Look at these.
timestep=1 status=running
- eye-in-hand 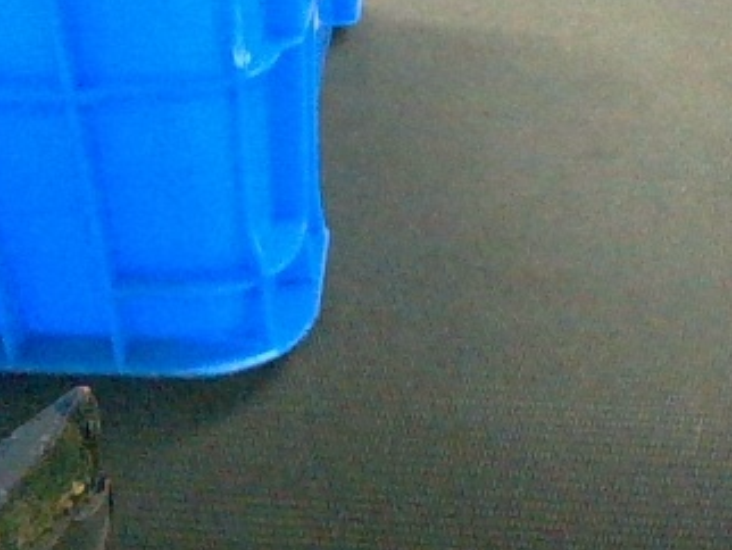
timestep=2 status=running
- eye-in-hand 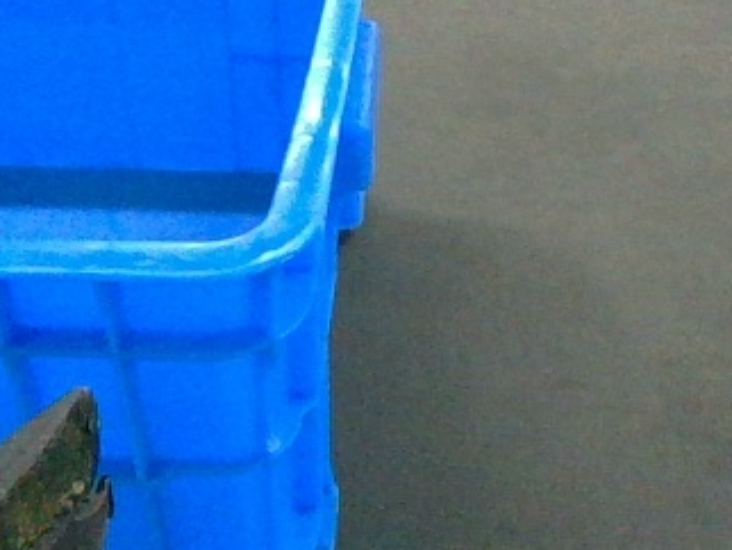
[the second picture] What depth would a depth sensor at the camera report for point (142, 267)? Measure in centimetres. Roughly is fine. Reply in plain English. 22 centimeters, roughly.
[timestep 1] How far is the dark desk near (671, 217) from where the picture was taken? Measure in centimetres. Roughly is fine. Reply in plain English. 33 centimeters or so.
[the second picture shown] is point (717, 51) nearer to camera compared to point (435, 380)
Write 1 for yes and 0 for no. 0
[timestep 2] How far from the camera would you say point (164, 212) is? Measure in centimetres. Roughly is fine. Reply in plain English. I'd say 52 centimeters.
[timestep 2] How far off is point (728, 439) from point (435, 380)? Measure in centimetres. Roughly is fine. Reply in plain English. Best guess: 13 centimeters.
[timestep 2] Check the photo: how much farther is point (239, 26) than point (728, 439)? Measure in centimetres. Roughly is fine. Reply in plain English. Around 10 centimeters deeper.
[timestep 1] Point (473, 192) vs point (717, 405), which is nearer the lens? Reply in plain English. Point (717, 405), it seems.
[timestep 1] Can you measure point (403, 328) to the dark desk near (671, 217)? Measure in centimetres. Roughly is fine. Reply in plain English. 12 centimeters
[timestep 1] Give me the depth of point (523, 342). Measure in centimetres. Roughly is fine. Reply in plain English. Estimated at 27 centimeters.
